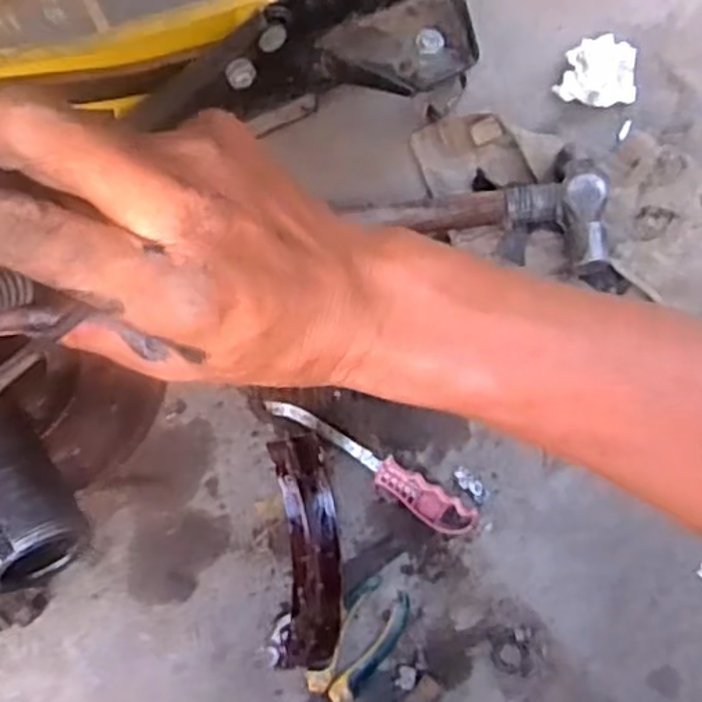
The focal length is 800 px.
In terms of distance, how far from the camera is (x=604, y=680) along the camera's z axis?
0.669m

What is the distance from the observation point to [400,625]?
2.193ft

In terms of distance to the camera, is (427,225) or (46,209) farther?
(427,225)

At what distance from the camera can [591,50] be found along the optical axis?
0.842 meters

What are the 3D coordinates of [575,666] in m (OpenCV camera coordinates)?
(0.194, 0.273, 0.674)

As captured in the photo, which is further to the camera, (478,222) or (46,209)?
(478,222)

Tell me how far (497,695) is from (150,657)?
303mm

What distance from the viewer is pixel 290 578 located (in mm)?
695

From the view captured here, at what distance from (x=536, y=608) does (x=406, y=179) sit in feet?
1.407

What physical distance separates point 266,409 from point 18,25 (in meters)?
0.364

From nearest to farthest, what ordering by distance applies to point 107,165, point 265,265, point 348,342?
point 107,165, point 265,265, point 348,342

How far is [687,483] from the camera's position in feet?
0.966

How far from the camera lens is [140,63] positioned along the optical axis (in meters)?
0.672

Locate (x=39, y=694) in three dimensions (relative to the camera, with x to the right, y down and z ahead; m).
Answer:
(-0.271, 0.298, 0.664)

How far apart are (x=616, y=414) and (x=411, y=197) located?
0.552 m

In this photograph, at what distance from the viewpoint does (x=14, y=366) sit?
215 mm

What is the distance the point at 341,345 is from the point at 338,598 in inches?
17.00

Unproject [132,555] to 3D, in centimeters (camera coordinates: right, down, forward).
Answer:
(-19.8, 18.5, 70.4)

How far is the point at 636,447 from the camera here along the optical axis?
29.3cm

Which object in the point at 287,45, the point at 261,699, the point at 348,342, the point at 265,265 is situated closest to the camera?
the point at 265,265

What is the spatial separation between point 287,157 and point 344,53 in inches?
4.46

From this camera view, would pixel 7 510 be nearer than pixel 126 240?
No

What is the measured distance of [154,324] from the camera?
0.241 m
